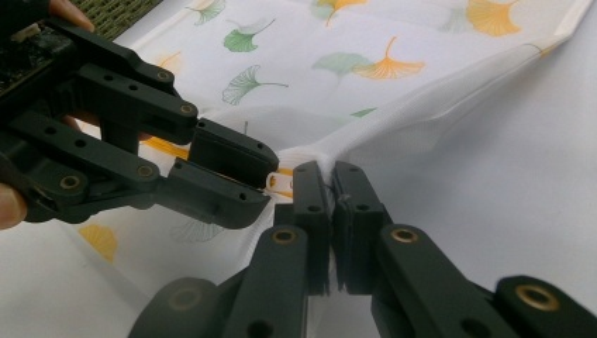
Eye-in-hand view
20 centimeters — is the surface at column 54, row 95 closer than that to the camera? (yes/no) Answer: Yes
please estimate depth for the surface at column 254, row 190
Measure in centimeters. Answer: It's about 13.7 centimeters away.
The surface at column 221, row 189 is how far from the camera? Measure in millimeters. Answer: Maybe 121 millimeters.
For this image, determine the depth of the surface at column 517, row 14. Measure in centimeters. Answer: Close to 24.4 centimeters.
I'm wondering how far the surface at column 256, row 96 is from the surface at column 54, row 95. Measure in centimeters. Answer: Straight line: 16.5 centimeters.
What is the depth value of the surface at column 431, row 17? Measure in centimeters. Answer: Its depth is about 27.0 centimeters.
